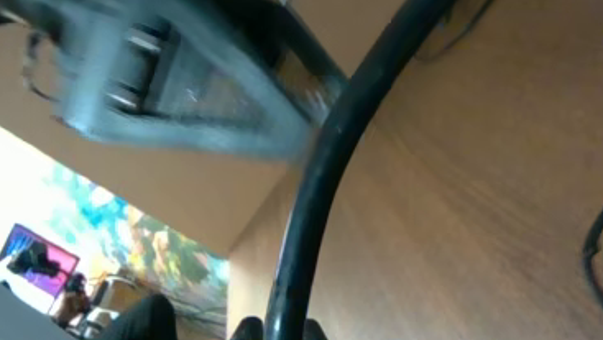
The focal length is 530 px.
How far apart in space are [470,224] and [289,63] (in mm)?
244

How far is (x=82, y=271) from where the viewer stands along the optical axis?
2.99m

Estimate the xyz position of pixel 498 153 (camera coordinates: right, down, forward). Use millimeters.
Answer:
(171, -15, 470)

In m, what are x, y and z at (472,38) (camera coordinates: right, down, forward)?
(0.203, -0.157, 0.641)

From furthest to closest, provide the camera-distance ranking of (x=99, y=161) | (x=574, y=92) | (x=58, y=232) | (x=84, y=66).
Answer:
(x=58, y=232)
(x=99, y=161)
(x=574, y=92)
(x=84, y=66)

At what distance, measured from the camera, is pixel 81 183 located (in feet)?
9.48

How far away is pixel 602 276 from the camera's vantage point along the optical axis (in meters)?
0.32

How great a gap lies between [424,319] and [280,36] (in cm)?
26.8

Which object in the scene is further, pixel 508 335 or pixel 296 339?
pixel 508 335

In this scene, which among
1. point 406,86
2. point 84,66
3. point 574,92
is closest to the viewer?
point 84,66

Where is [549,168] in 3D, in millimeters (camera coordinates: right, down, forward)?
(185, -1, 404)

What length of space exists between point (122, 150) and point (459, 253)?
72.5 centimetres

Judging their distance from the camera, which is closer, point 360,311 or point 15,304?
point 15,304

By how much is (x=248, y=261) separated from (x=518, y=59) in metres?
0.56

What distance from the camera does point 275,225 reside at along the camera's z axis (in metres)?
0.90

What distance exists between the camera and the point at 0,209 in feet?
9.33

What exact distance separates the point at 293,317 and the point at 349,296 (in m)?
0.48

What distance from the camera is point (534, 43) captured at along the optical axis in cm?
51.5

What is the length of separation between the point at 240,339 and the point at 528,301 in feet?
1.04

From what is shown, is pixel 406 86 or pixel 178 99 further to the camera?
pixel 406 86

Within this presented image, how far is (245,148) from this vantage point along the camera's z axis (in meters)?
0.18

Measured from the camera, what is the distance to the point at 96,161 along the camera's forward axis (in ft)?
3.24

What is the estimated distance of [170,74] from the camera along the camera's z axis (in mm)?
183
